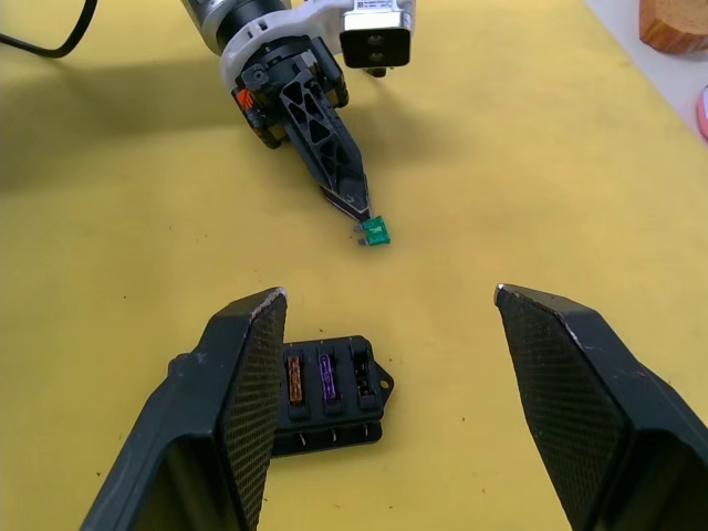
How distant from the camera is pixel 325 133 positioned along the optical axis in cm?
24.7

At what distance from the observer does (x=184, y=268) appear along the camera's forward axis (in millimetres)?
233

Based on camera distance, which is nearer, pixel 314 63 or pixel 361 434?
pixel 361 434

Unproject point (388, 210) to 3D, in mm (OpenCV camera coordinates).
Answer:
(22, -30, 273)

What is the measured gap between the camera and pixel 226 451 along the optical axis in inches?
2.36

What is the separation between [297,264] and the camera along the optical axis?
244 millimetres

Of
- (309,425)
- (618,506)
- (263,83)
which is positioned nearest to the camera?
(618,506)

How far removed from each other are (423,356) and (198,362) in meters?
0.176

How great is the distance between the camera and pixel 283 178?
0.892 ft

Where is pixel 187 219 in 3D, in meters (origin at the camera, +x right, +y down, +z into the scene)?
(-0.096, -0.023, 0.248)

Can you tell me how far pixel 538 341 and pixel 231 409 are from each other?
5.8cm

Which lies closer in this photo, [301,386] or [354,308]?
[301,386]

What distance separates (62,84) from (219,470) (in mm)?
320

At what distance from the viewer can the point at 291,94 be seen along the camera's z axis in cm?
24.0

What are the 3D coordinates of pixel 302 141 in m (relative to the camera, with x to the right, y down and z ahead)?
(-0.029, -0.067, 0.244)

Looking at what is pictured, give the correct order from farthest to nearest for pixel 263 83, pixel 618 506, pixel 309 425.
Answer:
pixel 263 83, pixel 309 425, pixel 618 506

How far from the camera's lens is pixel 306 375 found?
0.190 meters

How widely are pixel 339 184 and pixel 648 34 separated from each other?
472 millimetres

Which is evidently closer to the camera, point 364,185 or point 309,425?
point 309,425

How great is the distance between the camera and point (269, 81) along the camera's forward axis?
0.235m

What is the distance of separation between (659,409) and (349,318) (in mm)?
179

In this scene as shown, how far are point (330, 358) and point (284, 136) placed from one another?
0.503 feet

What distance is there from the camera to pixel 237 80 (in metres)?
0.244
